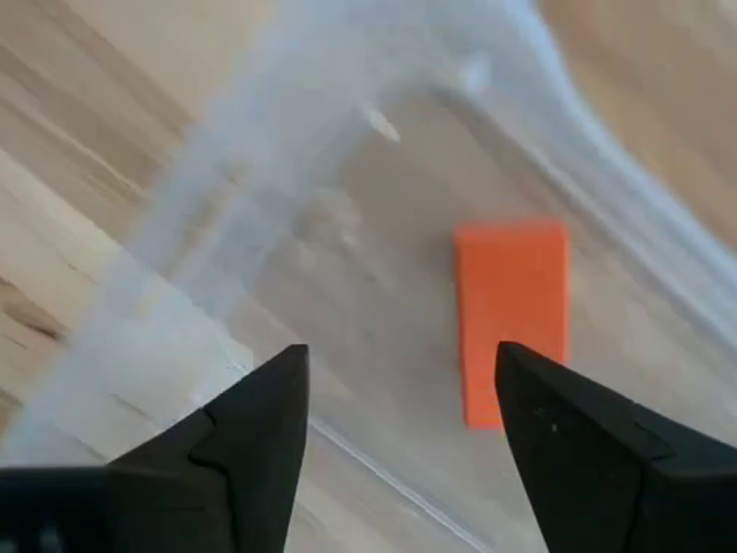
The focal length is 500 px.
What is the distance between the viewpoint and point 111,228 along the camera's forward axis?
0.169m

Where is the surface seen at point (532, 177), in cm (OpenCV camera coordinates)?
(4.7, -2.9, 14.4)

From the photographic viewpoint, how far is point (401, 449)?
0.188 m

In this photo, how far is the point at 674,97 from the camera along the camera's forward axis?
0.435ft

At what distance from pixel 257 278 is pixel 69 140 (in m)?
0.075

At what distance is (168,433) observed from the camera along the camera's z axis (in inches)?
2.64

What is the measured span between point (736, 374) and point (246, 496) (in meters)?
0.161

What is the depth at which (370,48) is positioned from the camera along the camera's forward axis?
0.138 metres

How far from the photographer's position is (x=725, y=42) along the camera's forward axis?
0.417 feet

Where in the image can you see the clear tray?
(214,183)

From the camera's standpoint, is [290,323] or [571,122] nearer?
[571,122]

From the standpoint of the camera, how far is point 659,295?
15.2cm

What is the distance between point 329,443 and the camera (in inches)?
7.52

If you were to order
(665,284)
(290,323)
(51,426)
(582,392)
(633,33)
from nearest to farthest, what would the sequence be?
(582,392), (633,33), (665,284), (290,323), (51,426)

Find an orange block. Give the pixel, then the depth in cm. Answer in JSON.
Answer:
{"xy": [510, 320], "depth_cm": 15.5}

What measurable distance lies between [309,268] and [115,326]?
0.261ft

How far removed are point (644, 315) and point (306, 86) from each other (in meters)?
0.124

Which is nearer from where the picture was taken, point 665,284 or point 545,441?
point 545,441

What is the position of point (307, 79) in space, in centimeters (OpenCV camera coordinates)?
(-1.8, -5.7, 14.3)
